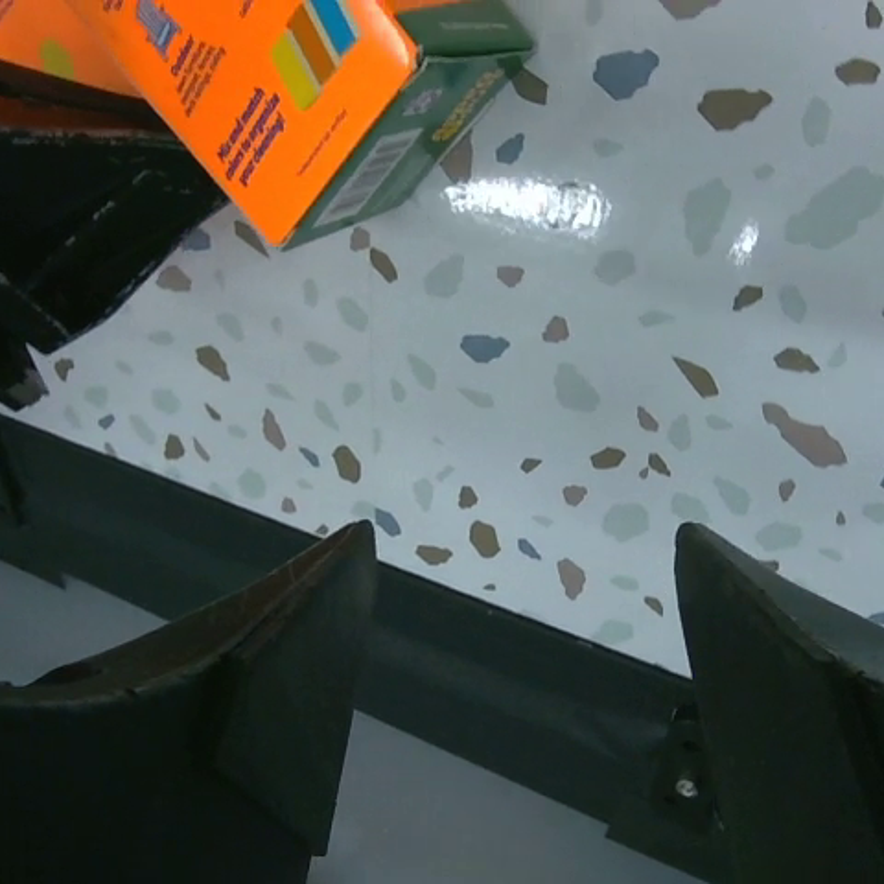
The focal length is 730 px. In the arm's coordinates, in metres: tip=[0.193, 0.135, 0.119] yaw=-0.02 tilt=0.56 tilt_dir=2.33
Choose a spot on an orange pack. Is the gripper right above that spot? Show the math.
Orange pack: pixel (39, 35)
Going straight down, the gripper lands at: (664, 361)
Gap right in the image ≈ -0.189 m
Gap up in the image ≈ 0.096 m
Image right, in the arm's axes = (cos(yaw), sin(yaw)) = (cos(-0.02), sin(-0.02)) = (1.000, -0.020)
Image up, in the arm's axes = (-sin(yaw), cos(yaw)) = (0.020, 1.000)
Move = gap right × image right + gap up × image up = -0.189 × (1.000, -0.020) + 0.096 × (0.020, 1.000) = (-0.187, 0.100) m
Goal = tip + move = (0.193, 0.135) + (-0.187, 0.100) = (0.006, 0.235) m
Length of the move = √((-0.187)² + 0.100²) = 0.212 m
Lined up (within 0.02 m)? 0.212 ≥ 0.02, so no
